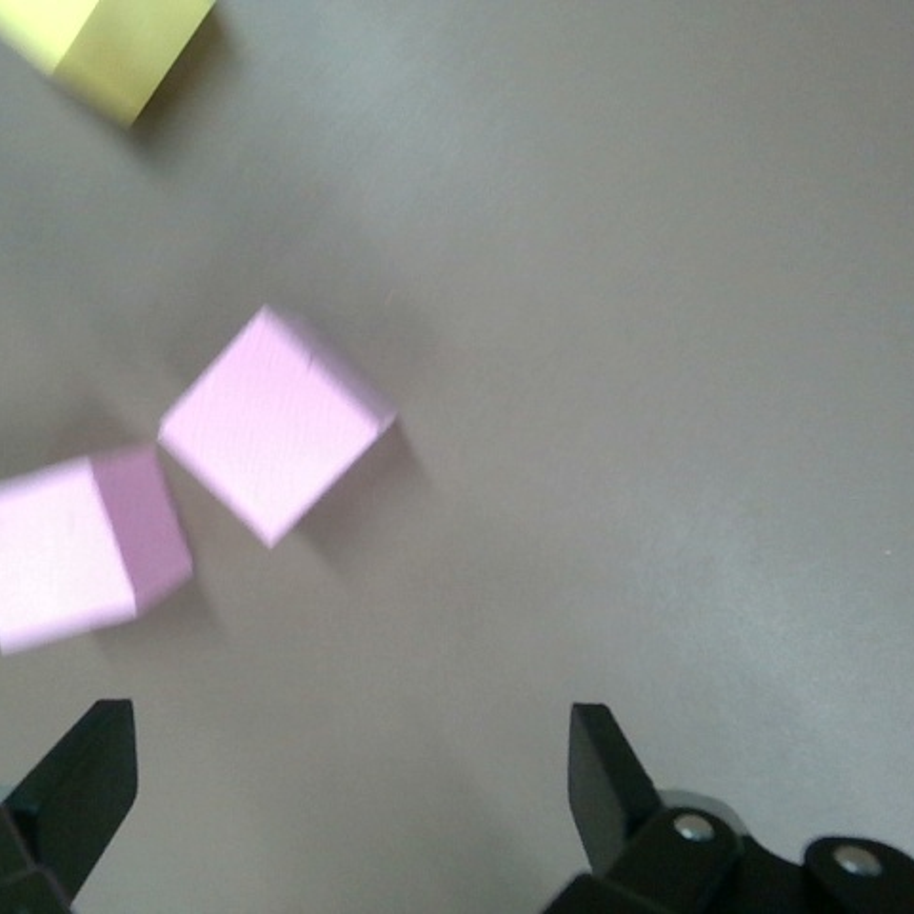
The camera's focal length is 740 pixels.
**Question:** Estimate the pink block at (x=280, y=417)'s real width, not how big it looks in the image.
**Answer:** 2.4 inches

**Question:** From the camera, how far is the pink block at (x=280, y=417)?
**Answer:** 10.6 inches

